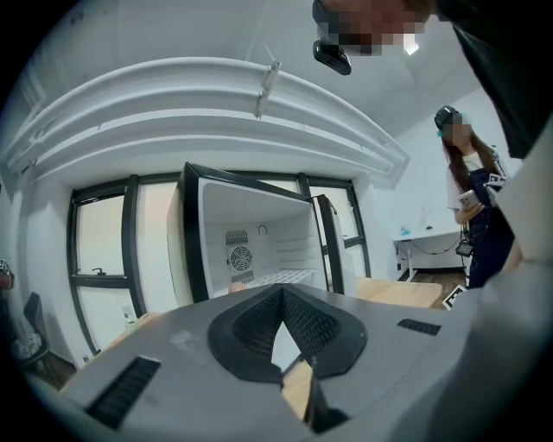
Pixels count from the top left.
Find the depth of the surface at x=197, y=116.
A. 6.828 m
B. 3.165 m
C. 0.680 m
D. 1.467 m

C

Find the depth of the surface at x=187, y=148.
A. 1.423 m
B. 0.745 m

B

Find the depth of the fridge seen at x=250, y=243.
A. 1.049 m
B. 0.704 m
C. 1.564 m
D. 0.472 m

D

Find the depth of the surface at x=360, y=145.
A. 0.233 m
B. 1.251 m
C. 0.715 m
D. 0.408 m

B

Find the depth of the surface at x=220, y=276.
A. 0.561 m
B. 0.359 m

B

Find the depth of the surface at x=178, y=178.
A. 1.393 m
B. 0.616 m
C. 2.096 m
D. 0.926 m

D

